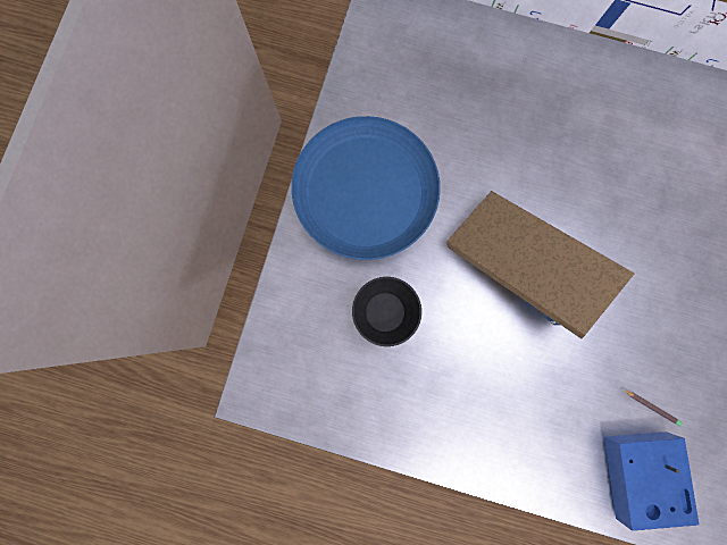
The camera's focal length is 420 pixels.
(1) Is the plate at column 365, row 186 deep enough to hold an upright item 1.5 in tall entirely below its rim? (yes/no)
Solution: no
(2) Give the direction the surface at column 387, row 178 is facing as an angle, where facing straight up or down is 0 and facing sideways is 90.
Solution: 0 deg
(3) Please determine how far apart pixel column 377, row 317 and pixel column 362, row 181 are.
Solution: 8.9 in
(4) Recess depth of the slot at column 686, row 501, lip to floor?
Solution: 0.3 in
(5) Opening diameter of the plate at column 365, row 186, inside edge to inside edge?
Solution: 9.2 in
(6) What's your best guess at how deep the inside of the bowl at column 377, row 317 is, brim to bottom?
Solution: 1.8 in
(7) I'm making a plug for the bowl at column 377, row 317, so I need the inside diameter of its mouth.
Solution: 3.9 in
